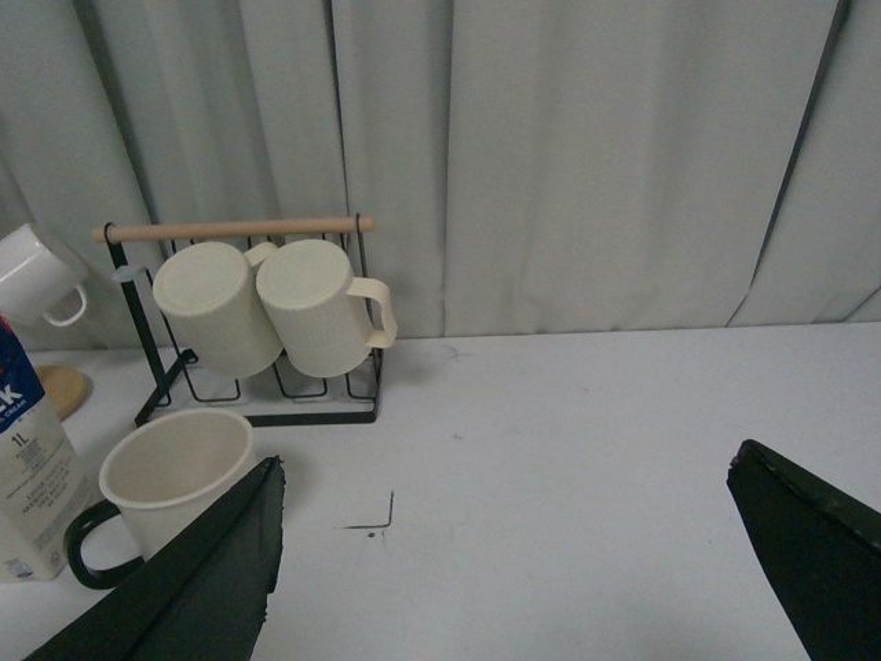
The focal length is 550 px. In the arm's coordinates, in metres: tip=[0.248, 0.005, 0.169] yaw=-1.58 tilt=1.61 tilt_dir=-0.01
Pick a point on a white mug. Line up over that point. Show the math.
White mug: pixel (310, 289)
Where the gripper would land: below the picture
Offset right in the picture ≈ -0.113 m
Offset up in the picture ≈ 0.312 m
Picture right, in the arm's axes = (cos(yaw), sin(yaw)) = (cos(-1.58), sin(-1.58)) = (-0.009, -1.000)
Picture up, in the arm's axes = (-sin(yaw), cos(yaw)) = (1.000, -0.009)
Move = offset right × picture right + offset up × picture up = -0.113 × (-0.009, -1.000) + 0.312 × (1.000, -0.009) = (0.313, 0.110) m
Goal = tip + move = (0.248, 0.005) + (0.313, 0.110) = (0.561, 0.115) m
Distance to move = √(0.313² + 0.110²) = 0.332 m
Already lined up (within 0.02 m)? 0.332 ≥ 0.02, so no
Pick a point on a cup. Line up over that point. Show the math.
Cup: pixel (172, 467)
Where the gripper would land: below the picture
Offset right in the picture ≈ -0.213 m
Offset up in the picture ≈ 0.232 m
Picture right, in the arm's axes = (cos(yaw), sin(yaw)) = (cos(-1.58), sin(-1.58)) = (-0.009, -1.000)
Picture up, in the arm's axes = (-sin(yaw), cos(yaw)) = (1.000, -0.009)
Move = offset right × picture right + offset up × picture up = -0.213 × (-0.009, -1.000) + 0.232 × (1.000, -0.009) = (0.234, 0.211) m
Goal = tip + move = (0.248, 0.005) + (0.234, 0.211) = (0.482, 0.216) m
Distance to move = √(0.234² + 0.211²) = 0.315 m
Already lined up (within 0.02 m)? 0.315 ≥ 0.02, so no
